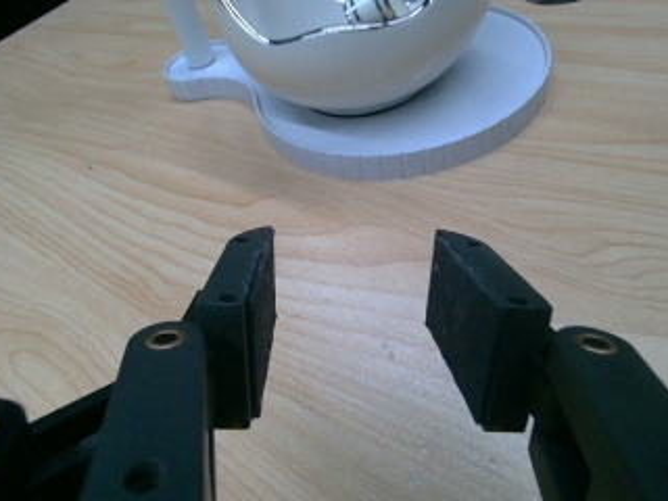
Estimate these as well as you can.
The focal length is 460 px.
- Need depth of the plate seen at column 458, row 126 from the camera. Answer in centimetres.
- 21.9 cm.
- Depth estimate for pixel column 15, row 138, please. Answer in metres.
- 0.334 m.
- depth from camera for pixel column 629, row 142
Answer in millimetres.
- 210 mm.
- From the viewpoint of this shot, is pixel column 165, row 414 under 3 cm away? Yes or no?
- No.
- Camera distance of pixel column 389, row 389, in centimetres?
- 15.7 cm.
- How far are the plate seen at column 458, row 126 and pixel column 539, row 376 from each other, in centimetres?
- 16.8 cm.
